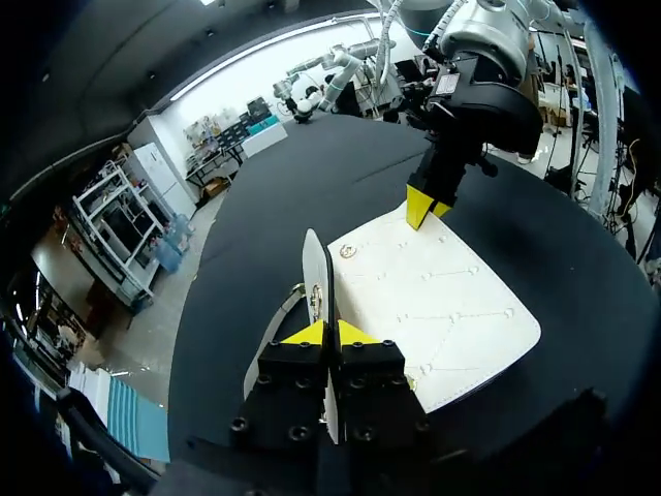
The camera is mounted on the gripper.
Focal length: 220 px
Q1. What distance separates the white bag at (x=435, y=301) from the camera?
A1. The white bag at (x=435, y=301) sits about 145 millimetres away.

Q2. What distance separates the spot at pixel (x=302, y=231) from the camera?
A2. The spot at pixel (x=302, y=231) sits about 389 millimetres away.

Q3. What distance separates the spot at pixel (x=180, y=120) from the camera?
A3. The spot at pixel (x=180, y=120) sits about 3794 millimetres away.

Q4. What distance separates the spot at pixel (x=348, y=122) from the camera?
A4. The spot at pixel (x=348, y=122) sits about 952 millimetres away.

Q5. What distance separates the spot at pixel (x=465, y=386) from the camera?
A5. The spot at pixel (x=465, y=386) sits about 93 millimetres away.

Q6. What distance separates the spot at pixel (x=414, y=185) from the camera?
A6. The spot at pixel (x=414, y=185) sits about 196 millimetres away.

